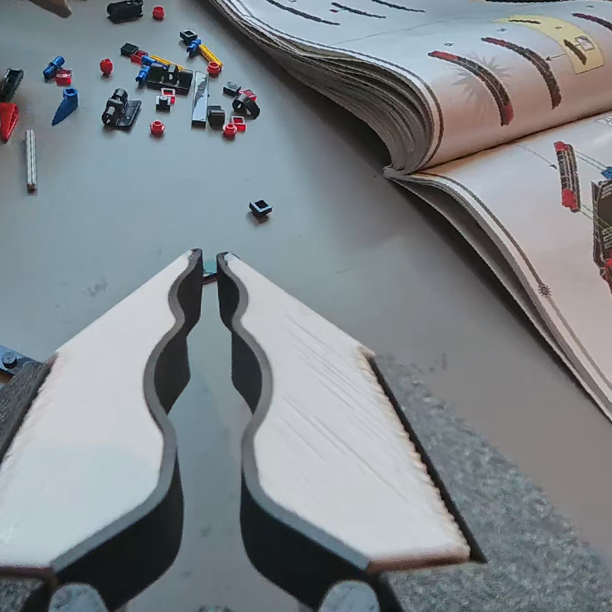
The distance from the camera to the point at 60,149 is 24.3 centimeters.
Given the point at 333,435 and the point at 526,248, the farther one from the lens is the point at 526,248.
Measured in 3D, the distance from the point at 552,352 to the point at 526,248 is 4.6 centimeters.
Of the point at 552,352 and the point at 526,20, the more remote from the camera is the point at 526,20.
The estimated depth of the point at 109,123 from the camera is 25.8 centimeters.
